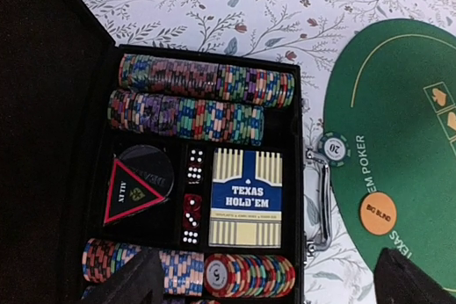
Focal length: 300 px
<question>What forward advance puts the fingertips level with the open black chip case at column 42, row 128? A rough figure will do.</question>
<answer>11 centimeters</answer>
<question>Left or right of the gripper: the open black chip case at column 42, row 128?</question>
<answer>left</answer>
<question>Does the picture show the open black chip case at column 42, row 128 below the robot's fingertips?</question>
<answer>no</answer>
